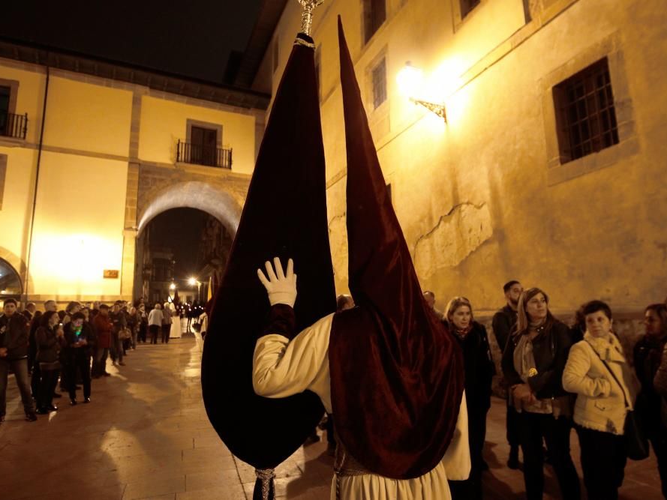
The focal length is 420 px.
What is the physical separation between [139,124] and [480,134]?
14.7 metres

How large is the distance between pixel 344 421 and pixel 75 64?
1927 cm

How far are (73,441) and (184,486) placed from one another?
2.22m

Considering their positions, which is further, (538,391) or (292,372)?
(538,391)

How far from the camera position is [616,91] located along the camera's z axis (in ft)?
16.4

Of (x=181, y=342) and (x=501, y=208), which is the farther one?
(x=181, y=342)

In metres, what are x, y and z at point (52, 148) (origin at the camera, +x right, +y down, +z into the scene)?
(-10.24, -3.69, 15.38)

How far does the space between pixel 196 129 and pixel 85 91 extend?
4.26 meters

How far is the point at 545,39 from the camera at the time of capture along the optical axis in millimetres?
5939

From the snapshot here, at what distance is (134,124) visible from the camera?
55.4ft

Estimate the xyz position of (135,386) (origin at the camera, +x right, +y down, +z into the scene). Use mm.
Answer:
(-3908, 2697, 8320)

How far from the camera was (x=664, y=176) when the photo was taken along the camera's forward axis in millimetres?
4451

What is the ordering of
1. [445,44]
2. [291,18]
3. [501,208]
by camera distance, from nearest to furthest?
[501,208] → [445,44] → [291,18]

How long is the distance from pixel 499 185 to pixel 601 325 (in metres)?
4.08

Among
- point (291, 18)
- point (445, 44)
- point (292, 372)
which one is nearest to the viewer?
point (292, 372)

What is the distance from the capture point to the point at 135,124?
16.9m

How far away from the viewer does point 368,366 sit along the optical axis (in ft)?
4.71

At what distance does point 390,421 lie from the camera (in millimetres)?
1448

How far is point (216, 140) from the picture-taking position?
739 inches

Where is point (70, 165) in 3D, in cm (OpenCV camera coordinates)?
(-969, -313, 1560)

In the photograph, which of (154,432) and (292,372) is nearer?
(292,372)

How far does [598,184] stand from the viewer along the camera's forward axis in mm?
5174

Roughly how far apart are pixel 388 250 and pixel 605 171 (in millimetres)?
4850
